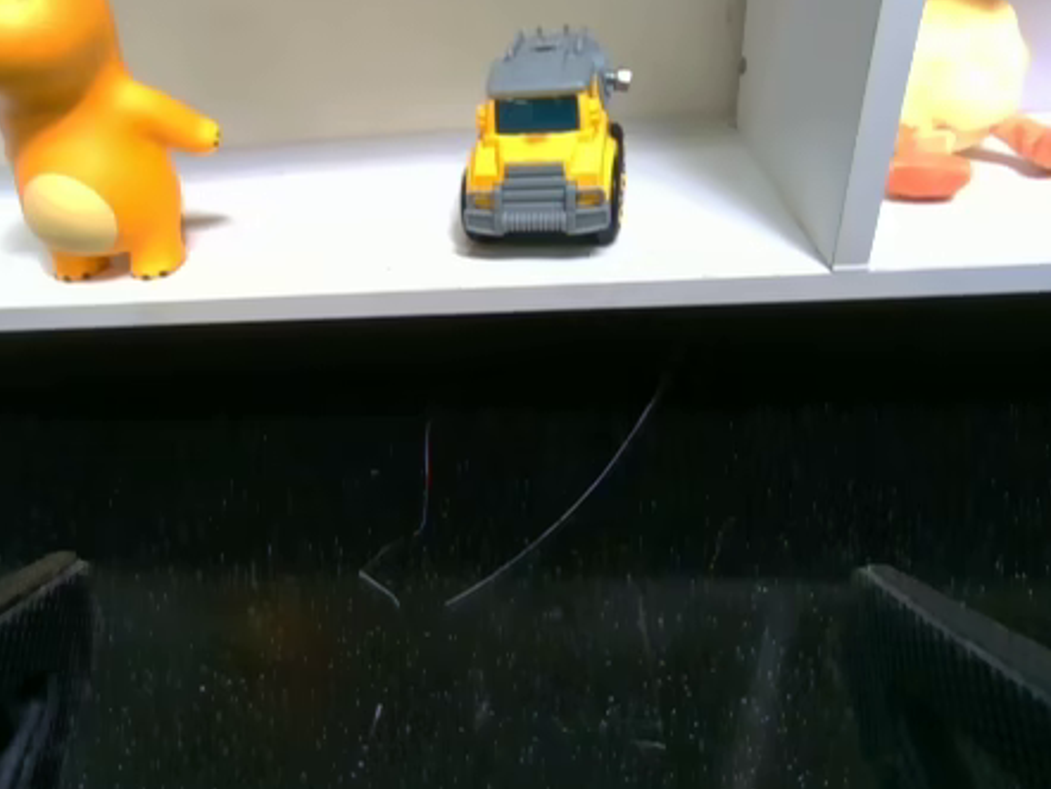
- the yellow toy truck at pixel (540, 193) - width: 56 mm
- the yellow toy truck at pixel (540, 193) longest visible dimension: 81 mm
